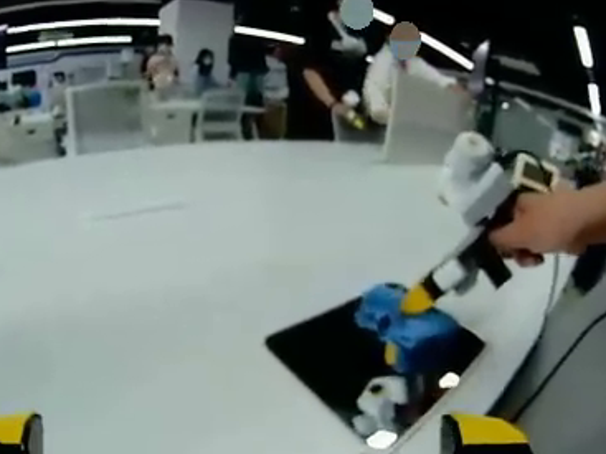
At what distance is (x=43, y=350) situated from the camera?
0.246 meters

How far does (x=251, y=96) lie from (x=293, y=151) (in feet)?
9.315

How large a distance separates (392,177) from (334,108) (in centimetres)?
72.8

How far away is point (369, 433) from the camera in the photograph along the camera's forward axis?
0.239m

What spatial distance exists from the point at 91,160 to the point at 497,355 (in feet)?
3.537

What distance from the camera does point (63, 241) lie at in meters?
0.441

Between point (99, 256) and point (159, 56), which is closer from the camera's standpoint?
point (99, 256)

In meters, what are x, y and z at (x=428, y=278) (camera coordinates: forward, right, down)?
(0.348, 0.133, 0.050)

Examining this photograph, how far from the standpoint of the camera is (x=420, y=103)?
1.326 meters

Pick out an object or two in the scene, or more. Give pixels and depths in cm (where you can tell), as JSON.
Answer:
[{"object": "mirror", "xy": [329, 350]}, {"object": "cloth", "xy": [408, 327], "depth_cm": 34.5}]

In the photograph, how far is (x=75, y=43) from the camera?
3.826m

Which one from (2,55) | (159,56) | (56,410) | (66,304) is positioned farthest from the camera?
(159,56)

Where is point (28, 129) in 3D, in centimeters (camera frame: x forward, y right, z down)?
(199.8, -202.1, -82.4)

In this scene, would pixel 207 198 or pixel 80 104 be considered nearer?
pixel 207 198

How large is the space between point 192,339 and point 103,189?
527 millimetres

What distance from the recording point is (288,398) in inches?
10.45

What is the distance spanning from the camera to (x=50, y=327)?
0.276 metres

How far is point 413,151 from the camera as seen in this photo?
139.9cm
